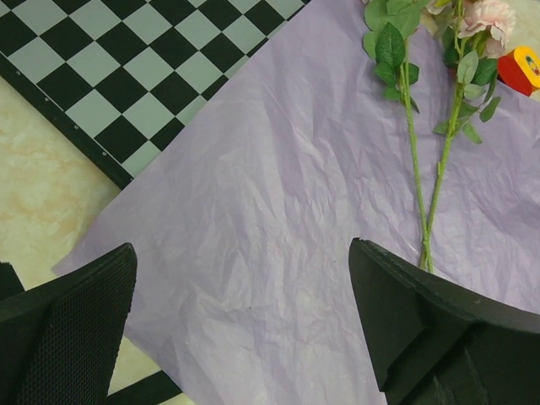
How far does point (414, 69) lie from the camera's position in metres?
0.48

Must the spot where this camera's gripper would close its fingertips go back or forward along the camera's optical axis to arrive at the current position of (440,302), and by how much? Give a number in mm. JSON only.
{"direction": "back", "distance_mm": 62}

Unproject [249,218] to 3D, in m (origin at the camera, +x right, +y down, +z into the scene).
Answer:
(-0.021, 0.017, 0.365)

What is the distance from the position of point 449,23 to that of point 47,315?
1.864 ft

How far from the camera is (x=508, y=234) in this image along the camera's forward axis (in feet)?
1.48

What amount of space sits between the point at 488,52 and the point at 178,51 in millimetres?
385

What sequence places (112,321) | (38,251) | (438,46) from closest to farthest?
1. (112,321)
2. (38,251)
3. (438,46)

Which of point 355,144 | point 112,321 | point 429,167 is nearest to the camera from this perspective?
point 112,321

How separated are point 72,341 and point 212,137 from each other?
0.27 meters

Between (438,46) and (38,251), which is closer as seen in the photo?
(38,251)

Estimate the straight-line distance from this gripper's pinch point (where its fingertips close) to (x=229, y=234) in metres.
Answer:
0.21

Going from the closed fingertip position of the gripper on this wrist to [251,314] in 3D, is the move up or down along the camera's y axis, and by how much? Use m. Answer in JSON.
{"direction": "down", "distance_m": 0.087}

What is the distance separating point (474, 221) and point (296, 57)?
283mm

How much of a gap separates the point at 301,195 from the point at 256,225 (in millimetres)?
57

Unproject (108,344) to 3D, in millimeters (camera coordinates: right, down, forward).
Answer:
(-51, 45, 112)

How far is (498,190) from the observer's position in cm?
46.3

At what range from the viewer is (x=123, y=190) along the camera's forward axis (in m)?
0.32

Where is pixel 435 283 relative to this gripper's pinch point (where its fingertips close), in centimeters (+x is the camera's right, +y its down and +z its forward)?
(5.4, 0.2, -4.9)

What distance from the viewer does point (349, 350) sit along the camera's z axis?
37.4cm

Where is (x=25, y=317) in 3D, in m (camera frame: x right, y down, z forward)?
(-0.050, 0.023, 0.071)

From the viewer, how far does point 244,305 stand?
0.34m

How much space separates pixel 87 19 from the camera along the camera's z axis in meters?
0.35

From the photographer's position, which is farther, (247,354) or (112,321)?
(247,354)

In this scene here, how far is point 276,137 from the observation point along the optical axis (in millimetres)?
366

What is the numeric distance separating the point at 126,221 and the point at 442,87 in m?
0.42

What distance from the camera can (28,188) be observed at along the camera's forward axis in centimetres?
31.8

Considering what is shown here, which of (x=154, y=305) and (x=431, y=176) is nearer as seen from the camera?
(x=154, y=305)
